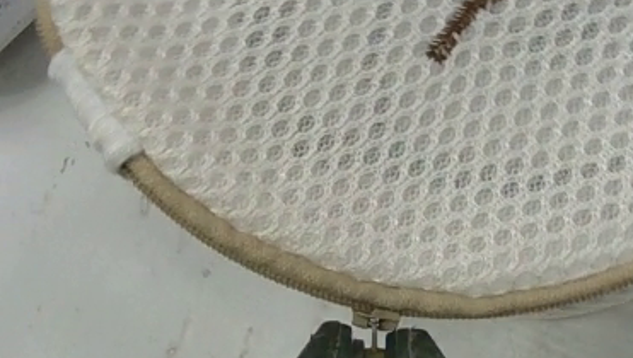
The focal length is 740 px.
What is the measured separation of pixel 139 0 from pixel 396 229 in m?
0.071

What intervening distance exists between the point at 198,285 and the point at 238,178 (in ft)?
0.565

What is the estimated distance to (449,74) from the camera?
15.7 centimetres

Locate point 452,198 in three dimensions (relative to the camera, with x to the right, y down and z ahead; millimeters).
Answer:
(29, 4, 152)

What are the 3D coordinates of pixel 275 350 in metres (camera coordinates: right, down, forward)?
(-0.015, 0.067, 0.289)

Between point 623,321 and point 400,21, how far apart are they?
0.131 metres

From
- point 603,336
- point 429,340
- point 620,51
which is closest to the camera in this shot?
point 429,340

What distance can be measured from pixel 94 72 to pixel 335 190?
53 mm

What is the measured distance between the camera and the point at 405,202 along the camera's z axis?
5.99 inches

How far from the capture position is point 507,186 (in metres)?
0.151

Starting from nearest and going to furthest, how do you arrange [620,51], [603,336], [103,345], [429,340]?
1. [429,340]
2. [620,51]
3. [603,336]
4. [103,345]

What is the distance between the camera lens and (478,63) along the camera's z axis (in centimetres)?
15.6

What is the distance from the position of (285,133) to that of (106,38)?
41mm

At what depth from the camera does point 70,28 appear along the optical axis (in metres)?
0.157

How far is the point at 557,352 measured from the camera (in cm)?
23.4

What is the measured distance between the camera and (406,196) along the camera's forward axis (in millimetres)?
153

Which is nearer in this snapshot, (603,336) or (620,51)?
(620,51)

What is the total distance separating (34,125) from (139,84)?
275mm

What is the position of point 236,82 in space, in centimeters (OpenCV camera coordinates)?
(-1.6, -2.0, 16.1)

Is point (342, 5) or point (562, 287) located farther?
point (342, 5)

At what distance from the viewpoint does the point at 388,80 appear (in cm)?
15.9

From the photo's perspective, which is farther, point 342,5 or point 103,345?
point 103,345

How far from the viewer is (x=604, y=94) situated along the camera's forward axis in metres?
0.150
